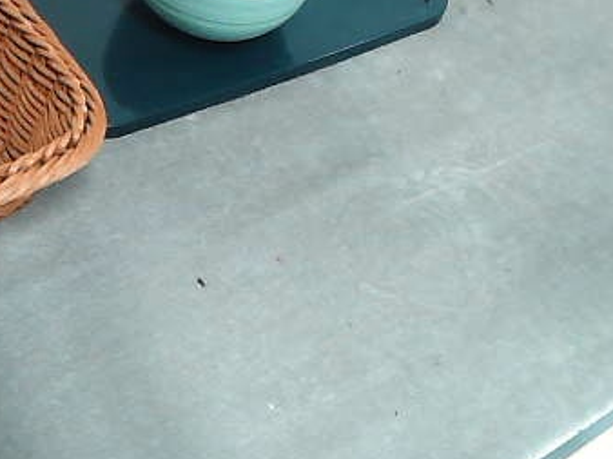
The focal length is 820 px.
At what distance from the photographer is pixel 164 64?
0.47 metres

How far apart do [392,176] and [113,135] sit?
0.15m

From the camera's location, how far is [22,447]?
1.090 ft

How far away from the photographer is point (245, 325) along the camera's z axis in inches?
15.41

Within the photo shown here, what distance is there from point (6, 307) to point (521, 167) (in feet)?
0.98

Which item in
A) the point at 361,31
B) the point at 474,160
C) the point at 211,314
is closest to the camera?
the point at 211,314

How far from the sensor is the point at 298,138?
468mm

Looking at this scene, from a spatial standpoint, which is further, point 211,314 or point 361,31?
point 361,31

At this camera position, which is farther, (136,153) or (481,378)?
(136,153)

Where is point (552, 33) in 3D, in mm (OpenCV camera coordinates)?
(161, -128, 573)

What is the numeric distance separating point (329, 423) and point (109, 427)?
0.326 ft

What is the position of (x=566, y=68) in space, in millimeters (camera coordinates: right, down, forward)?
(166, -102, 556)

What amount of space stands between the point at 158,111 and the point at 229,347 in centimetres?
14.3

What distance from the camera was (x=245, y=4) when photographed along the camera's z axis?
1.458ft

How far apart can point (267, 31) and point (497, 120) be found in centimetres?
14.8

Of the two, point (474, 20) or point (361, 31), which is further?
point (474, 20)

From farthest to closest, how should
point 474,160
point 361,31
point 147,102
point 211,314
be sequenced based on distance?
1. point 361,31
2. point 474,160
3. point 147,102
4. point 211,314

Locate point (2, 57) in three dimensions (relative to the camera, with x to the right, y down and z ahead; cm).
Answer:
(-14.4, -8.2, 39.3)

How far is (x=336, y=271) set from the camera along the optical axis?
42.2cm

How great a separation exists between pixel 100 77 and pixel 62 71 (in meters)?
0.09

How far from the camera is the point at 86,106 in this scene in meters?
0.36

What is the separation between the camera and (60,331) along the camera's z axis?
1.201 feet

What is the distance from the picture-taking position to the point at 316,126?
477mm
